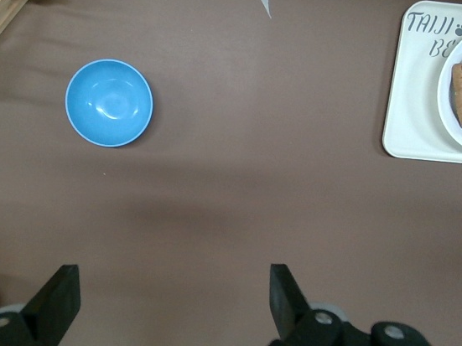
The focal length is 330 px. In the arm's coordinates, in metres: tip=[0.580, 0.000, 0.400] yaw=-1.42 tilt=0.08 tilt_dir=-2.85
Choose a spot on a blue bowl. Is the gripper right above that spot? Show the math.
Blue bowl: at (108, 98)
Spot straight below the gripper: (187, 145)
Error right in the image: about -0.129 m
Error up in the image: about 0.083 m
Image right, in the arm's axes = (cos(yaw), sin(yaw)) = (cos(-1.42), sin(-1.42)) = (0.150, -0.989)
Image up, in the arm's axes = (-sin(yaw), cos(yaw)) = (0.989, 0.150)
Move = error right * image right + error up * image up = -0.129 * (0.150, -0.989) + 0.083 * (0.989, 0.150) = (0.063, 0.140) m
Goal = tip + move = (0.580, 0.000) + (0.063, 0.140) = (0.643, 0.140) m
Distance to move = sqrt(0.063^2 + 0.140^2) = 0.154 m
Lined up (within 0.02 m)? 0.154 >= 0.02, so no
